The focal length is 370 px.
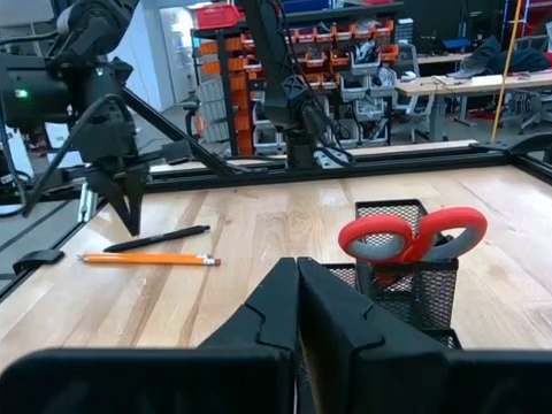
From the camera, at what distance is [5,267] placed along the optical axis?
7.060 feet

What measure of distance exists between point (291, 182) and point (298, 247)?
0.24 metres

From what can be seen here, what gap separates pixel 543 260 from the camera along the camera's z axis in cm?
39.7

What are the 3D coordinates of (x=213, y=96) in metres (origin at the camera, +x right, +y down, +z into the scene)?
(-0.452, -0.793, 2.633)

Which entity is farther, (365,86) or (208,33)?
(208,33)

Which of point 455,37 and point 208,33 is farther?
point 455,37

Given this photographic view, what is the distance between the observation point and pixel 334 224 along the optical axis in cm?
51.5

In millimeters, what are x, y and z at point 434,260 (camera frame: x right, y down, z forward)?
(93, 32, 224)

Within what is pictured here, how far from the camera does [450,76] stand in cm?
246.0

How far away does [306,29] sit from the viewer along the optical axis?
2.08 m

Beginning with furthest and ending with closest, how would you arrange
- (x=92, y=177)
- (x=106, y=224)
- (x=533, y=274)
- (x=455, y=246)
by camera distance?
(x=106, y=224)
(x=92, y=177)
(x=533, y=274)
(x=455, y=246)

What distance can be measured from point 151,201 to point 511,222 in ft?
1.80

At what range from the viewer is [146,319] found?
35.7 cm

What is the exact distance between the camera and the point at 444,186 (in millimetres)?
607

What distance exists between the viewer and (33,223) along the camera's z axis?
275.2 centimetres

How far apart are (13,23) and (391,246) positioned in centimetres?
539.4

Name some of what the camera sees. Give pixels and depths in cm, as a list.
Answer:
- red-handled scissors (412, 235): 20.1 cm
- pencil (147, 259): 46.0 cm

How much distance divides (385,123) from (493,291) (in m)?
2.09
